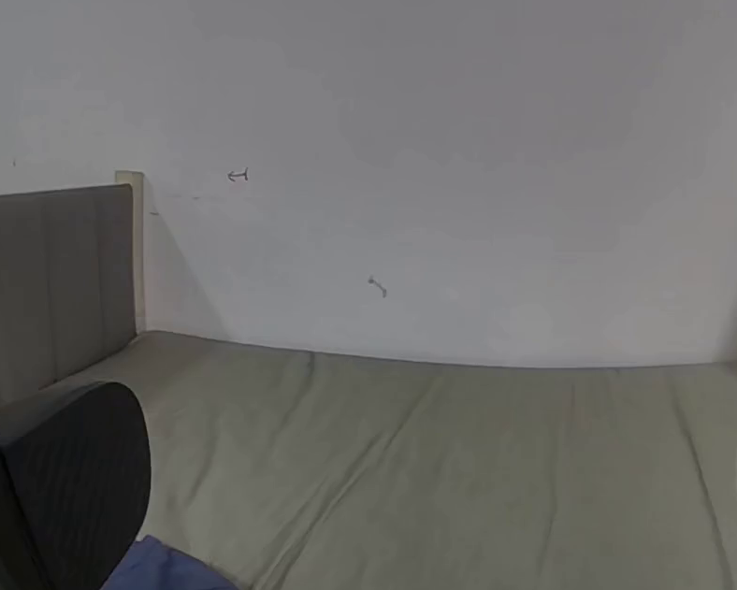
1. depth from camera for pixel x=480, y=273
113.1 cm.
2. depth from camera for pixel x=209, y=280
124.6 cm.
3. depth from camera for pixel x=158, y=276
126.9 cm.
4. depth from camera for pixel x=202, y=287
125.3 cm.
5. depth from camera for pixel x=560, y=427
88.1 cm.
6. depth from camera for pixel x=197, y=496
68.3 cm.
